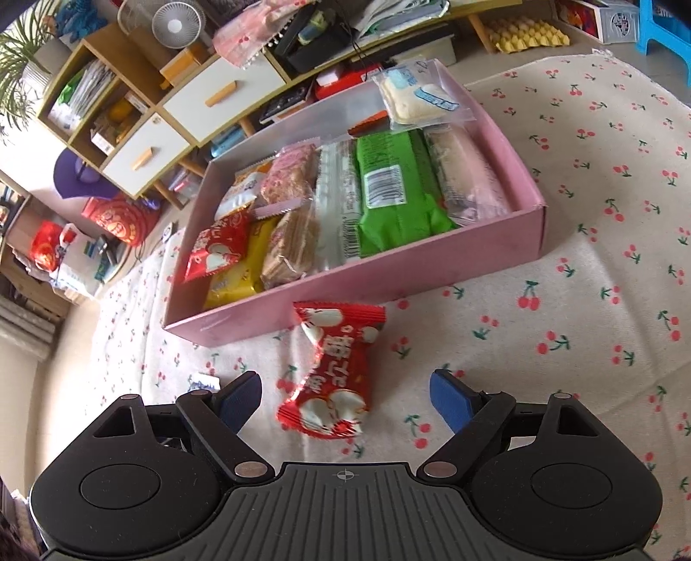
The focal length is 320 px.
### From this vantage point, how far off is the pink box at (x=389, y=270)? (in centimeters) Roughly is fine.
The pink box at (x=389, y=270) sits about 16 centimeters away.

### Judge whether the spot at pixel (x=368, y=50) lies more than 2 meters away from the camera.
No.

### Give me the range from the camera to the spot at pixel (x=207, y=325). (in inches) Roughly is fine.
It's 8 inches away.

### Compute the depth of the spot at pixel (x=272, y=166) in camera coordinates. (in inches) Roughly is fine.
About 10 inches from the camera.

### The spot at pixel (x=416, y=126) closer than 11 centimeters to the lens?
No.

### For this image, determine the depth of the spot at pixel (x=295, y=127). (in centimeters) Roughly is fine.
Approximately 28 centimeters.

